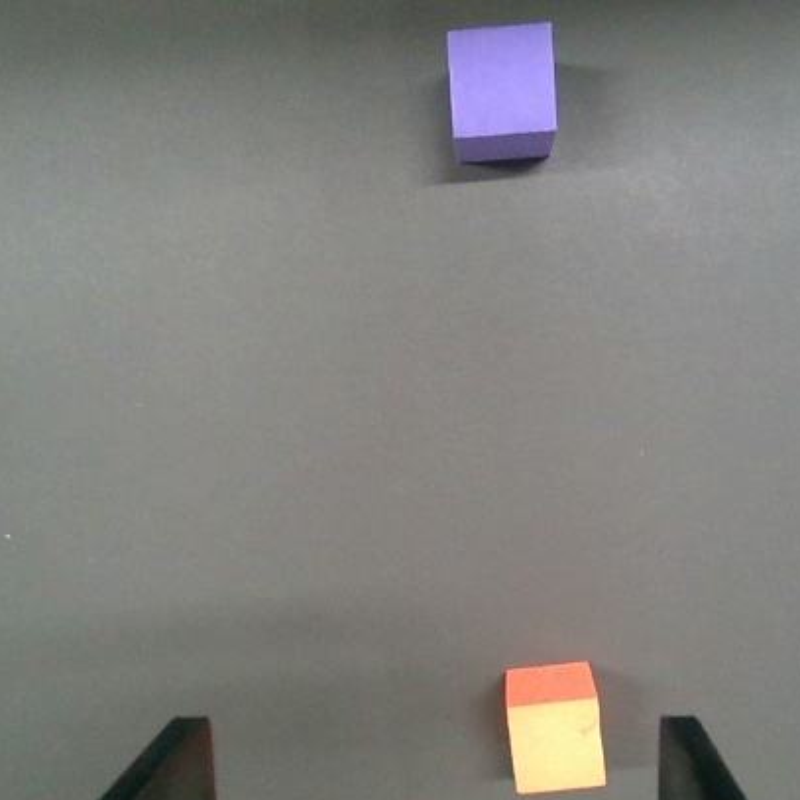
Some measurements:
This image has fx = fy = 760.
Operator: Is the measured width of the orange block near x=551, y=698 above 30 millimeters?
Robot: Yep
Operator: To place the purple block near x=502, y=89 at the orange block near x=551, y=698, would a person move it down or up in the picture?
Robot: Down
